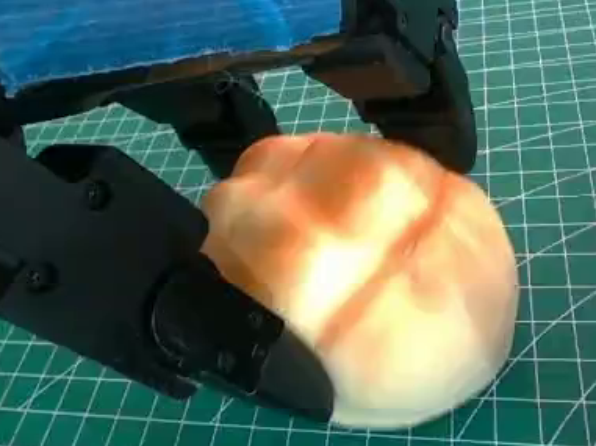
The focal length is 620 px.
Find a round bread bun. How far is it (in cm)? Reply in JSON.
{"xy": [365, 282], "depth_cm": 12.3}
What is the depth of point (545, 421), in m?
0.132
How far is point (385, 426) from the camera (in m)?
0.128
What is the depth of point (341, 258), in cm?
12.3
